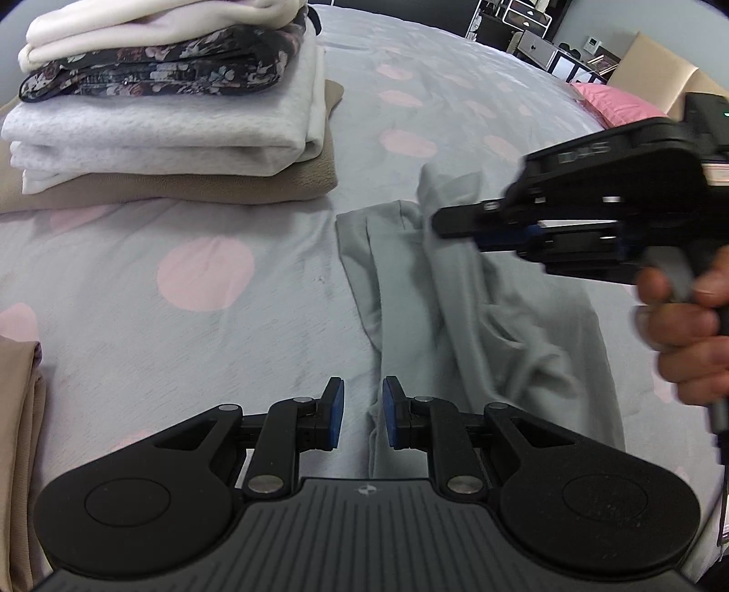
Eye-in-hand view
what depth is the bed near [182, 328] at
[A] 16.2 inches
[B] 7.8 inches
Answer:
[B]
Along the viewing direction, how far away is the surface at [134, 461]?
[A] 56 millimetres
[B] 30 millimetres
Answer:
[A]
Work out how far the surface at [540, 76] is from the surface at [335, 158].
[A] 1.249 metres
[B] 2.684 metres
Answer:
[A]
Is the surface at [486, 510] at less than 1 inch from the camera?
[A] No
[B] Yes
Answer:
[A]
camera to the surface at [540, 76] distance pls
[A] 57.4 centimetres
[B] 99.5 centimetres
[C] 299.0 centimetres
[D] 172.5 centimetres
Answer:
[B]
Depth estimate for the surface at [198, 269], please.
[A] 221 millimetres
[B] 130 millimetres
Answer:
[A]
